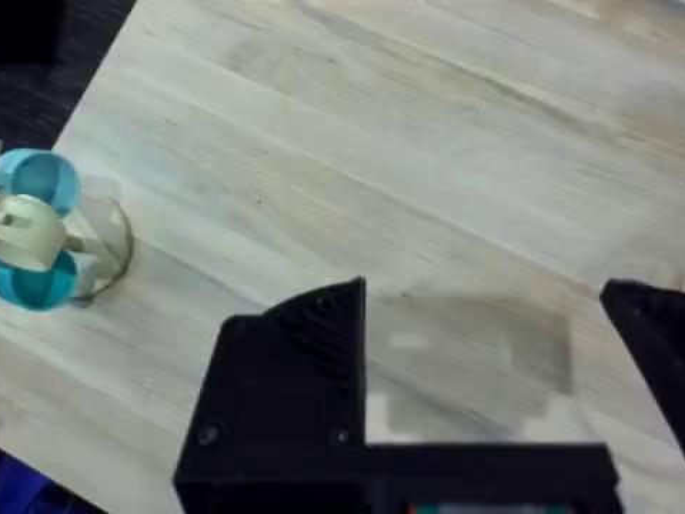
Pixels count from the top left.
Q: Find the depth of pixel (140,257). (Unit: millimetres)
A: Maybe 498 mm.
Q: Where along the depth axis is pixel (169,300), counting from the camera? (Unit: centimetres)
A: It's about 48.7 cm away.
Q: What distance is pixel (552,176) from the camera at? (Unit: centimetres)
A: It's roughly 45.6 cm from the lens.
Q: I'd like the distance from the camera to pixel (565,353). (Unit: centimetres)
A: Close to 43.0 cm.
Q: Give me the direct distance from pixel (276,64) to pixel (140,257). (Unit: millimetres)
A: The distance is about 226 mm.
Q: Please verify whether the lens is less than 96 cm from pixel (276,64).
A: Yep.
